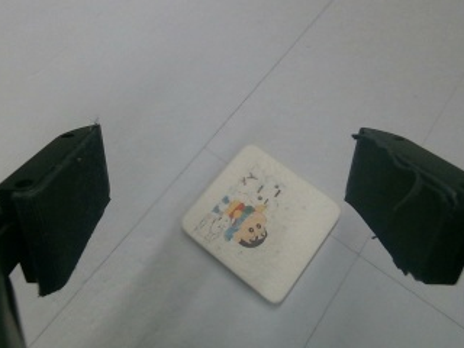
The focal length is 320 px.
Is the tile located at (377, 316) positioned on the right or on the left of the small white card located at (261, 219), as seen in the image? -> right
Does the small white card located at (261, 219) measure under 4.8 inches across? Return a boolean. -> true
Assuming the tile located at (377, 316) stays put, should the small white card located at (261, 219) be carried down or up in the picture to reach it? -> down
